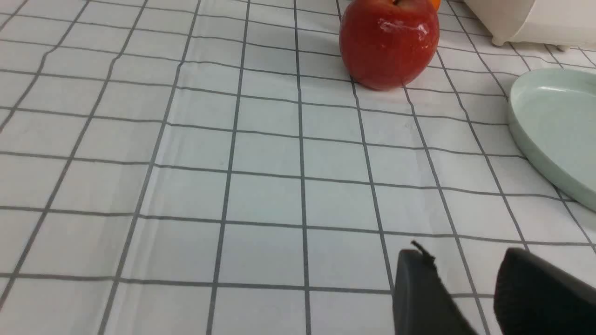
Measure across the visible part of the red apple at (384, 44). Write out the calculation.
True span ≈ 7.1 cm
Opposite edges: (339, 44), (436, 44)
Span in the image = 436 - 339 = 97 px
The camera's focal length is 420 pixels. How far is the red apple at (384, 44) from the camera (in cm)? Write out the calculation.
Depth = focal length × true span / span in the image = 420 × 7.1 / 97 = 30.7 cm
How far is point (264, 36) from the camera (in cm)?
36.4
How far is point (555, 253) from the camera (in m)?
0.258
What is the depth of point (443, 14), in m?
0.468
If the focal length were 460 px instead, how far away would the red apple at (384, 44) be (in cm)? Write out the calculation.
Depth = focal length × true span / span in the image = 460 × 7.1 / 97 = 33.7 cm
